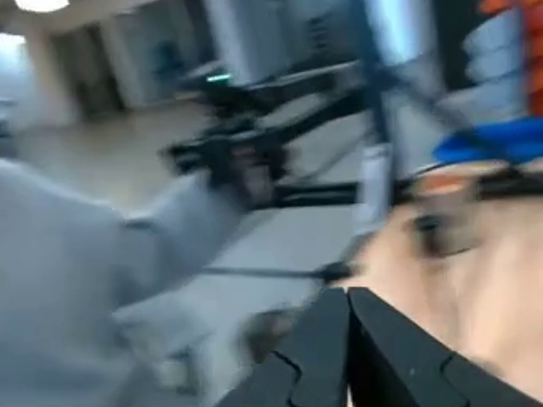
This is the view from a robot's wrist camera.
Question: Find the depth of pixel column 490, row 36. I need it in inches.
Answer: 106.0 inches

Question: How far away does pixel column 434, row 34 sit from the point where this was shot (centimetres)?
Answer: 431.5 centimetres

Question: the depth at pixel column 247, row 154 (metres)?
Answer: 0.906 metres

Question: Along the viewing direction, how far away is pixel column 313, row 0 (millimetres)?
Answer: 5188 millimetres

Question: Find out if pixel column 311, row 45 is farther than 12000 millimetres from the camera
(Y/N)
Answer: N

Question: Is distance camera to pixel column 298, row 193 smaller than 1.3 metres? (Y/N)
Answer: Y

